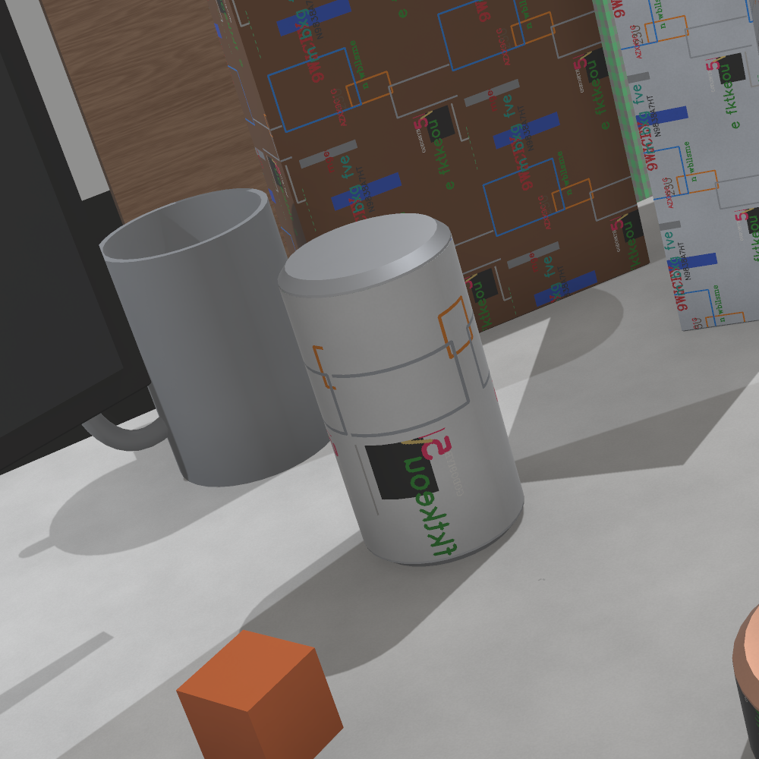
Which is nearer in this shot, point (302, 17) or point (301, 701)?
point (301, 701)

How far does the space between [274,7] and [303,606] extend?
273 millimetres

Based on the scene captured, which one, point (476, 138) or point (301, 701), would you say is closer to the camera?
point (301, 701)

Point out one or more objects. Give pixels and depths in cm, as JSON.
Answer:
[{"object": "can", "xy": [404, 388], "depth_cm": 52.7}]

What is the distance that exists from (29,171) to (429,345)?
0.509 ft

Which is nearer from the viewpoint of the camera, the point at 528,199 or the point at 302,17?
the point at 302,17

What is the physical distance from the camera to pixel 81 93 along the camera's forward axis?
7.960ft

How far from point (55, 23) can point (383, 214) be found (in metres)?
1.816

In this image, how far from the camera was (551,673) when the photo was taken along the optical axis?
1.587 ft

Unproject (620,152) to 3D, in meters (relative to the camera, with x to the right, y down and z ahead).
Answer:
(0.121, -0.114, 0.741)

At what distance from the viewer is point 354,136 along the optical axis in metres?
0.695

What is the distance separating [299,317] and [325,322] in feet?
0.045

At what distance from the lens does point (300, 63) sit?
0.676 m

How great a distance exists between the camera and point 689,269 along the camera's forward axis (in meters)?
0.669

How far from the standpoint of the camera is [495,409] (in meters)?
0.557

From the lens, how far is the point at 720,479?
561 millimetres

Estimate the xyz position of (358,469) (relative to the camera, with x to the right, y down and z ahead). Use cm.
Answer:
(-0.8, 3.4, 55.1)

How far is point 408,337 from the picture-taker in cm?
52.1
